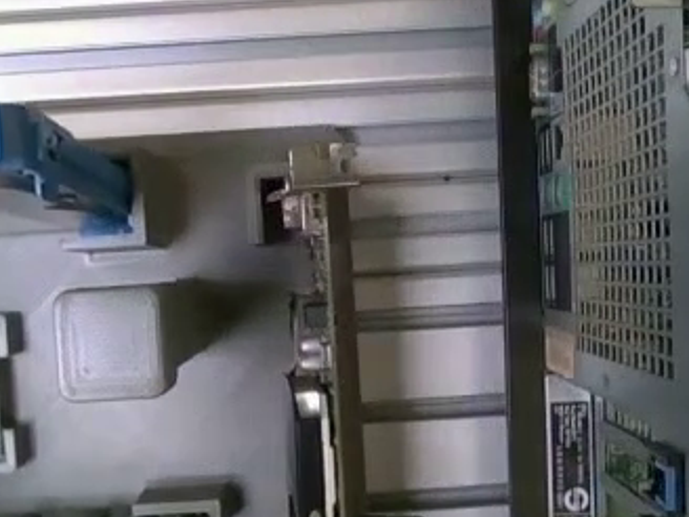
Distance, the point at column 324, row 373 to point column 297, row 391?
1.1 cm
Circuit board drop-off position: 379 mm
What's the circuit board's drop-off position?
The circuit board's drop-off position is 379 mm.
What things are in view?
In view are a blue part in a grey holder, a rounded grey block, an upright circuit board, ridged metal rails, a black bar and a metal mesh panel.
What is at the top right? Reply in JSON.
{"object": "metal mesh panel"}
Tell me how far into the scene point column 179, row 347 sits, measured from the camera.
24.2 cm
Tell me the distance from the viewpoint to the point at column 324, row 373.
27.9 cm
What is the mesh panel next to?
The mesh panel is next to a long black bar.
